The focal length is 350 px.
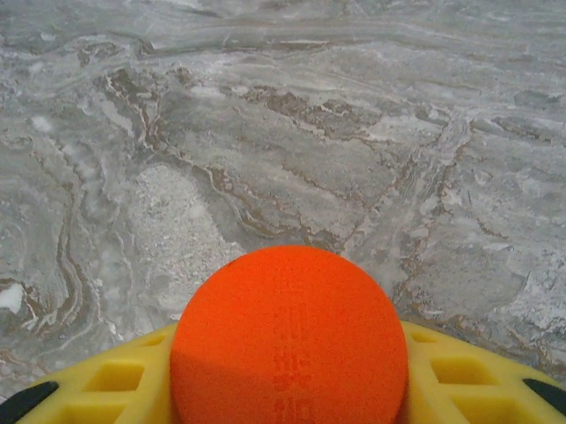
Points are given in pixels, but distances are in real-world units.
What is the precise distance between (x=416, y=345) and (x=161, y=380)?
2.11 inches

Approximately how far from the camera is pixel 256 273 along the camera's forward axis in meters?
0.082

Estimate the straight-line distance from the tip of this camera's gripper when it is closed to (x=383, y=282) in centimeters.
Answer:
11.6

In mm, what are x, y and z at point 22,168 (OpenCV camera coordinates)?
(-219, -37, 285)

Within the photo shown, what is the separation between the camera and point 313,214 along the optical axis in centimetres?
22.8

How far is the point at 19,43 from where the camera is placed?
0.419m

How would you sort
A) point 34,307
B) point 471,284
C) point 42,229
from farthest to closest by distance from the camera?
point 42,229 → point 34,307 → point 471,284

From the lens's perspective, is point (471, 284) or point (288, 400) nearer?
point (288, 400)

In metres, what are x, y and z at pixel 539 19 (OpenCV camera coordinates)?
(0.246, -0.186, 0.330)

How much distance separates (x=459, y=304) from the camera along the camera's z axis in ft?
0.603

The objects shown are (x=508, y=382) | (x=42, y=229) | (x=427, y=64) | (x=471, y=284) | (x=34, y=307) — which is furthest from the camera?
(x=427, y=64)

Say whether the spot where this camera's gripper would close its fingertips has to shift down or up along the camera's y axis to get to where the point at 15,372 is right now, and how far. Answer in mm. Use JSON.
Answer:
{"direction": "down", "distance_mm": 53}

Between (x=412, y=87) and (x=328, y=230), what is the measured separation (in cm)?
16.1

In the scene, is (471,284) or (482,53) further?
(482,53)

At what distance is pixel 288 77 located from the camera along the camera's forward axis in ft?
1.047

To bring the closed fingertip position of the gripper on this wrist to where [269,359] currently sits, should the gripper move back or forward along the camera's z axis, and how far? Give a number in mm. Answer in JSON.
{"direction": "back", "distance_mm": 24}

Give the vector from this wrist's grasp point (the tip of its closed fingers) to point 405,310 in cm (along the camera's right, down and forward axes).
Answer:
(6.4, 1.7, 9.2)

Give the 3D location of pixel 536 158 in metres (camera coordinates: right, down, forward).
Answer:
(0.173, -0.037, 0.235)

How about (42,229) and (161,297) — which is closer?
(161,297)

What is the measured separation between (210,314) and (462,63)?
0.327m

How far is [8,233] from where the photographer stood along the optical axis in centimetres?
24.6

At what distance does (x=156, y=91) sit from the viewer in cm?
32.8

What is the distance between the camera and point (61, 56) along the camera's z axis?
0.390 meters

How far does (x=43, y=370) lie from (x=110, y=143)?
18.0 cm

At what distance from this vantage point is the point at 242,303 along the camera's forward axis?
78mm

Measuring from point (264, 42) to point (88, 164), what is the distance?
21.2 cm

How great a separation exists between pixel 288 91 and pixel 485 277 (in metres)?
0.214
